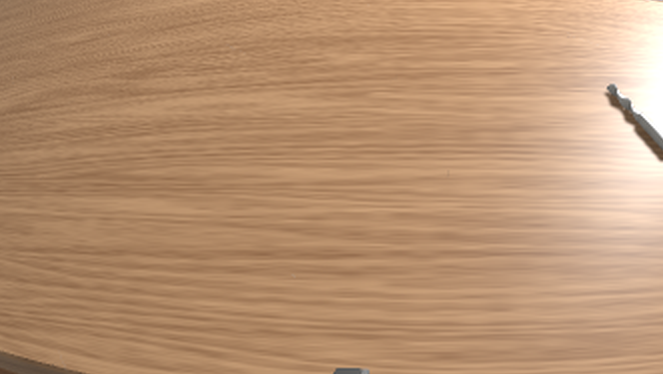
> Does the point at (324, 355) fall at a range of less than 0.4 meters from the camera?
Yep.
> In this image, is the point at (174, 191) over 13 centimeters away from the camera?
Yep.
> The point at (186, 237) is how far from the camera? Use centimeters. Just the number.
26
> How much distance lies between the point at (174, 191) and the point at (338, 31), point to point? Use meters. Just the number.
0.20
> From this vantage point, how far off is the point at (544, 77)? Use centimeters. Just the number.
31
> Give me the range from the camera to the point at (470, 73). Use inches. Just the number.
13
